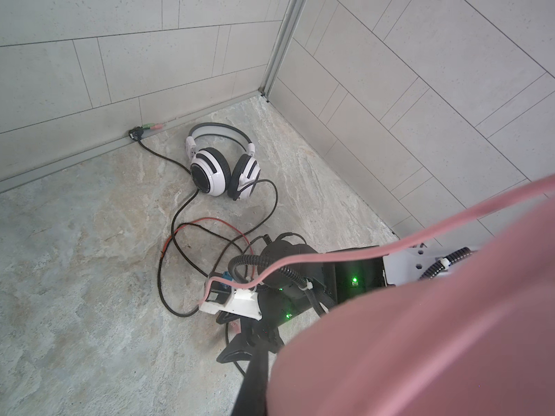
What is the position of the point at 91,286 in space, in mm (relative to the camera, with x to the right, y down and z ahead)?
(-319, 125, 378)

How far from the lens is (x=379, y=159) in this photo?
75.8 centimetres

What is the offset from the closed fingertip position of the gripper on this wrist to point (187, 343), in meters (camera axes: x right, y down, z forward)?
(-0.156, 0.168, 0.305)

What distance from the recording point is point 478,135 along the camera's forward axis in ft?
1.939

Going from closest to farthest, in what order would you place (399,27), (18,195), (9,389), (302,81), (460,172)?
(9,389)
(18,195)
(399,27)
(460,172)
(302,81)

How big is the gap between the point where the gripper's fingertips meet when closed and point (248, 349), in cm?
26.7

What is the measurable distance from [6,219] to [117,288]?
214 millimetres

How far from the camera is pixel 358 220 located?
2.378 ft

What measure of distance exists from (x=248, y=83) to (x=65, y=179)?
57.7cm

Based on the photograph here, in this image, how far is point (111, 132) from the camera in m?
0.530

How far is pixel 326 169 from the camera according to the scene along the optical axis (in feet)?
2.561

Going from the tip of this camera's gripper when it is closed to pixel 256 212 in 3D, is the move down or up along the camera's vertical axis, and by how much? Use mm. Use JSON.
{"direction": "up", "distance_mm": 43}

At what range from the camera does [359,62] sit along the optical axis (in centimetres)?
66.9

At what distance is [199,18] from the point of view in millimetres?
511

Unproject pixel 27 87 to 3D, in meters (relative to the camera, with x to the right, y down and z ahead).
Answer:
(-0.398, -0.180, 0.363)

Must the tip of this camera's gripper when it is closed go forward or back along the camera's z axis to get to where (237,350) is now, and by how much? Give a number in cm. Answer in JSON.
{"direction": "forward", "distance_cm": 23.9}

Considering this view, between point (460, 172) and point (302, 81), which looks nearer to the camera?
point (460, 172)

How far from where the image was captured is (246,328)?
32.8 cm

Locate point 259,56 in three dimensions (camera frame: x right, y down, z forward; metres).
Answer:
(-0.059, -0.439, 0.748)

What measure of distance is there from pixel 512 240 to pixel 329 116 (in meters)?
0.785

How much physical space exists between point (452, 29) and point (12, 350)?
0.958m

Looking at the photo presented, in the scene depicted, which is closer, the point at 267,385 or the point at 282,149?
the point at 267,385

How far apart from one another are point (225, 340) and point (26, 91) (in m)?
0.511

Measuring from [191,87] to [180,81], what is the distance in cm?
4.5

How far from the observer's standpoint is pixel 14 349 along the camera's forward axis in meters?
0.306

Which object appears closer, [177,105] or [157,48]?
[157,48]

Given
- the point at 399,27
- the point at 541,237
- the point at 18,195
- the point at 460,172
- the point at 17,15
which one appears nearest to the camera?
the point at 541,237
